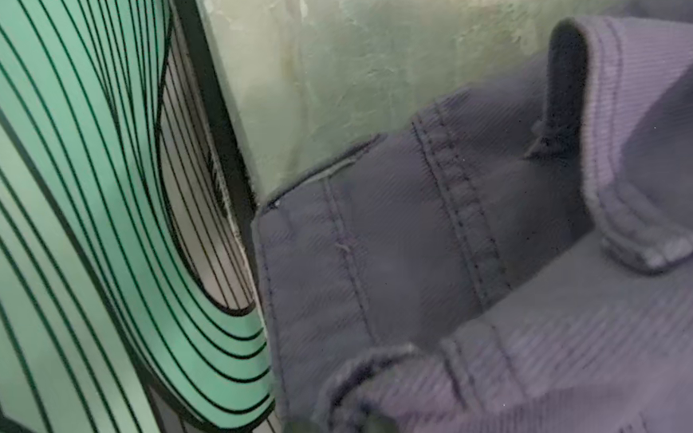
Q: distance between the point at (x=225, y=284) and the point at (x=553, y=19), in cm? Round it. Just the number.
18
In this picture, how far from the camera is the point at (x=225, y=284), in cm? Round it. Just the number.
25
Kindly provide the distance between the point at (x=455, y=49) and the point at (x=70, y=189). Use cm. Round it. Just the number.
16
